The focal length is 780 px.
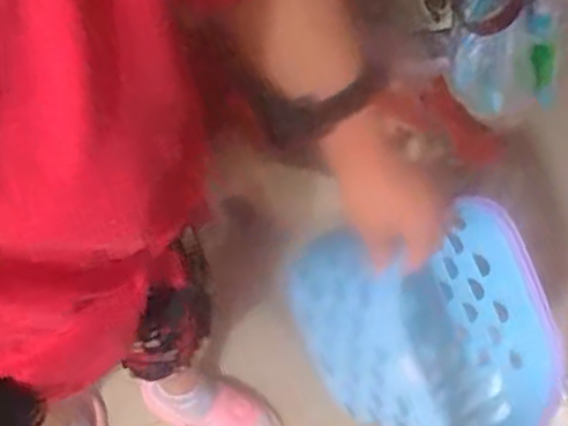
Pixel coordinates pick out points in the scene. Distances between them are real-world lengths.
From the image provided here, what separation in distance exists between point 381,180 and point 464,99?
52.1 centimetres

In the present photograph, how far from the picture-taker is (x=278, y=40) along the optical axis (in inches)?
20.59

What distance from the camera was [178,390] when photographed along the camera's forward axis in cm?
119.7

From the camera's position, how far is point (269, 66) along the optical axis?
528mm

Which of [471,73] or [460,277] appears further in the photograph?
[471,73]

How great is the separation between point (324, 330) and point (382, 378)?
7.1 centimetres

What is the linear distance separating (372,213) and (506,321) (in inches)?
9.96

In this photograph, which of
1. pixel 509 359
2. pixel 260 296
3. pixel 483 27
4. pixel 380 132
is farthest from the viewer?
pixel 260 296

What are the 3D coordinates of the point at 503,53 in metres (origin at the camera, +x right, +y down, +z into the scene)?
(0.296, -0.214, 1.056)

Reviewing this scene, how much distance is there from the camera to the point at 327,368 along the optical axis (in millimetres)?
756

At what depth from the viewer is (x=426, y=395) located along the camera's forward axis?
0.682m

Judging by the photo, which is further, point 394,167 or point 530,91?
point 530,91

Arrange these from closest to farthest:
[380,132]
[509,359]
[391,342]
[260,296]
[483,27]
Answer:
[380,132] < [391,342] < [509,359] < [483,27] < [260,296]

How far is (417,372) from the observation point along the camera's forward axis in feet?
2.250

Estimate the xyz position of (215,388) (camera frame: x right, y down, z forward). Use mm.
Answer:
(-109, 278, 1230)

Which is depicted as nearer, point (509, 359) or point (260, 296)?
point (509, 359)

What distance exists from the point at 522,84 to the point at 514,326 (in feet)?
1.411

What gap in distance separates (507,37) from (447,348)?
0.448 m

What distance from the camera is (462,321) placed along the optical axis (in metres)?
0.822

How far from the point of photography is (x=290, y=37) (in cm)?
52.3

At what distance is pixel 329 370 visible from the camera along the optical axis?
0.755 meters

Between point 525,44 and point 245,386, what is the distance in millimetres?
669

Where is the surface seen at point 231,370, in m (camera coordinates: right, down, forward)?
(-0.085, 0.255, 1.262)
